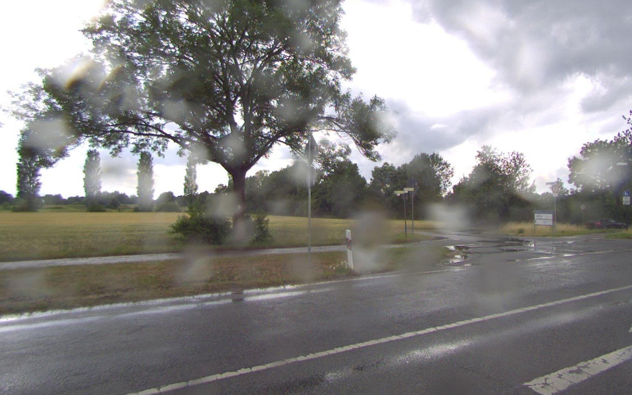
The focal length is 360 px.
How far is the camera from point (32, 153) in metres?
12.2

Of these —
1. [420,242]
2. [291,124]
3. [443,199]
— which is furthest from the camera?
[443,199]

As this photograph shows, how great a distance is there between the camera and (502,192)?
168 feet

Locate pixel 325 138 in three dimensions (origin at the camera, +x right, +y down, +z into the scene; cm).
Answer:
(57, -320, 2074)

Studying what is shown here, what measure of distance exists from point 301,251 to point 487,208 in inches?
1710

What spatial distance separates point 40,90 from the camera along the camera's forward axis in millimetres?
13818

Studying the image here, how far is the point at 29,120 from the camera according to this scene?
14.0 metres

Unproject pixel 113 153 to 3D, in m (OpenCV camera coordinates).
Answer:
(-10.57, -2.20, 19.04)

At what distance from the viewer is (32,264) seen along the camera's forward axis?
34.0 ft

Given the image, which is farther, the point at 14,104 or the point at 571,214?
the point at 571,214

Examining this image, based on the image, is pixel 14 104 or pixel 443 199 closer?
pixel 14 104

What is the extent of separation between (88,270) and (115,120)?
8.56 metres

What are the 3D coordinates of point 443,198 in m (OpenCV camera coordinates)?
(21.17, 0.11, 60.46)

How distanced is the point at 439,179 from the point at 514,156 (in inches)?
523

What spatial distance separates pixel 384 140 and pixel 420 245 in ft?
18.5

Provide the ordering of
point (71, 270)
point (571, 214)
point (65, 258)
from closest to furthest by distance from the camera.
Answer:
point (71, 270)
point (65, 258)
point (571, 214)

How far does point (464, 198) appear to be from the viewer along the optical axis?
52.9 metres

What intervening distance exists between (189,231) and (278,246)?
12.4ft

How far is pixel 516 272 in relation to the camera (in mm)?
8830

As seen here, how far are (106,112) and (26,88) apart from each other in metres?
3.23

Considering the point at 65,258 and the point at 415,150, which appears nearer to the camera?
the point at 65,258

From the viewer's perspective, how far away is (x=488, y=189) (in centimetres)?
4846

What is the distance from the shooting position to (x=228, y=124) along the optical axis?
53.8 ft
